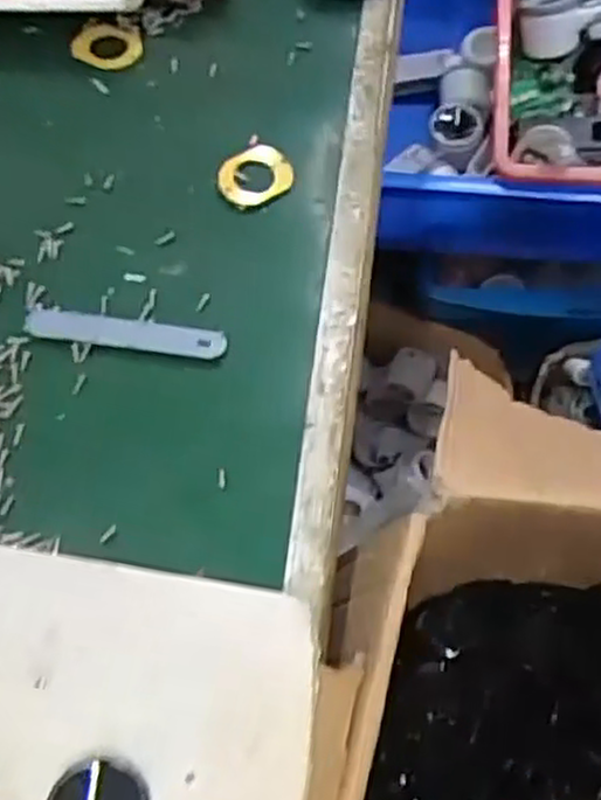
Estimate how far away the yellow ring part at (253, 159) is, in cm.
47.6
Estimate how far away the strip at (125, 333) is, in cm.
43.1
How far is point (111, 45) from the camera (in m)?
0.507
